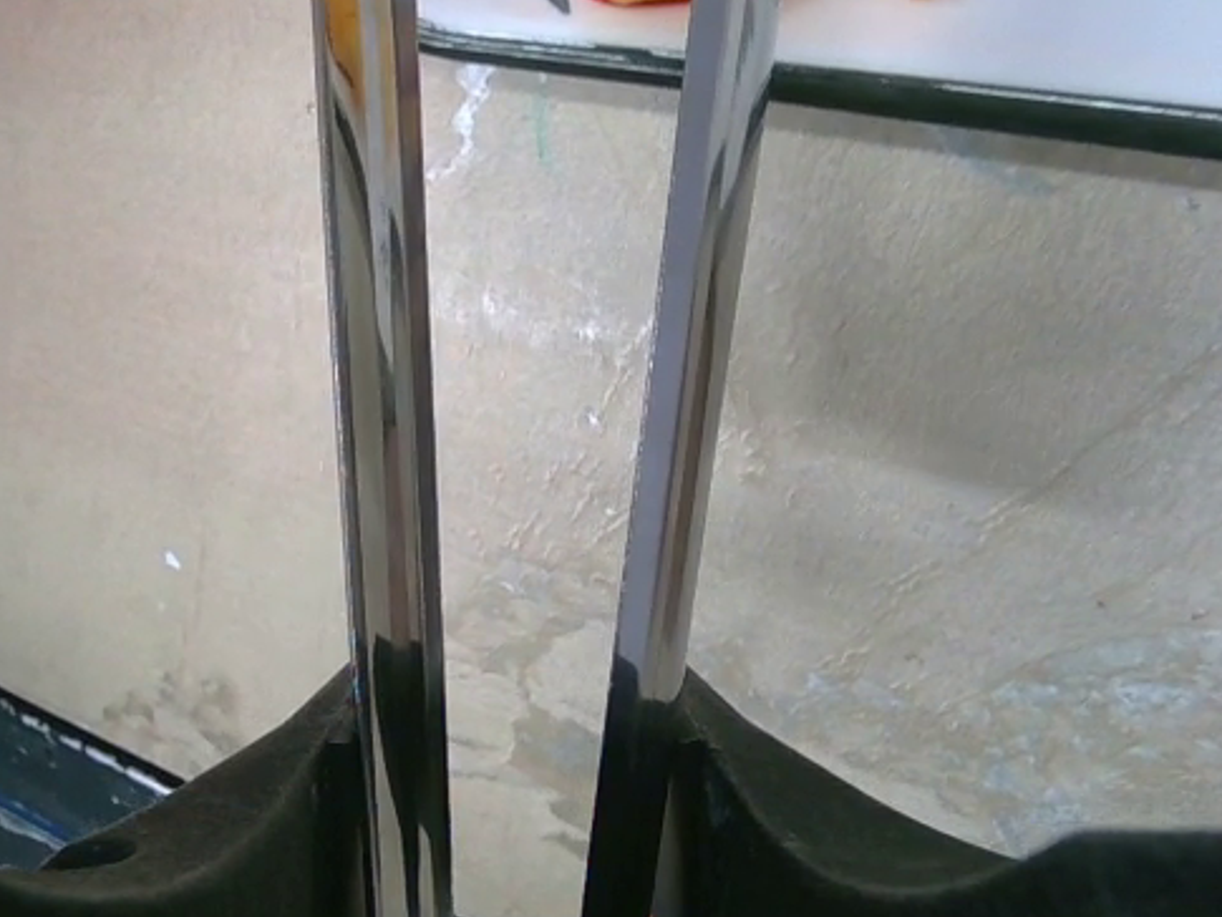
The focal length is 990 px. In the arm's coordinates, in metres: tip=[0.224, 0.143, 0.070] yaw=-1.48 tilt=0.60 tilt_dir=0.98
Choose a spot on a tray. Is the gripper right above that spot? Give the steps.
Tray: pixel (1152, 44)
Spot straight below the gripper: (659, 498)
Error right in the image ~ 0.063 m
Error up in the image ~ 0.083 m
Image right, in the arm's axes = (cos(yaw), sin(yaw)) = (cos(-1.48), sin(-1.48)) = (0.091, -0.996)
Image up, in the arm's axes = (-sin(yaw), cos(yaw)) = (0.996, 0.091)
Move = error right * image right + error up * image up = 0.063 * (0.091, -0.996) + 0.083 * (0.996, 0.091) = (0.088, -0.055) m
Target = tip + move = (0.224, 0.143) + (0.088, -0.055) = (0.312, 0.088) m
Length of the move = sqrt(0.088**2 + (-0.055)**2) = 0.104 m
Lined up (within 0.02 m)? 0.104 >= 0.02, so no
